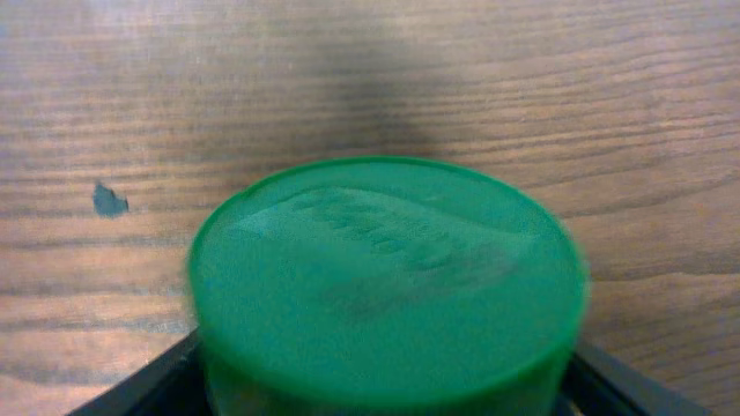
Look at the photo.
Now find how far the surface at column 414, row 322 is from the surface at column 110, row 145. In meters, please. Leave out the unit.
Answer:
0.139
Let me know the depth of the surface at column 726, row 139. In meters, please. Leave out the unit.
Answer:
0.188
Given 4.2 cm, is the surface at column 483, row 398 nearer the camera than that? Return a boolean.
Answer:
false
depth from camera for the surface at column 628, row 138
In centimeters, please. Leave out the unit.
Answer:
18.1
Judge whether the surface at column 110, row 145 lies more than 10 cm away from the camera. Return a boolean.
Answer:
true
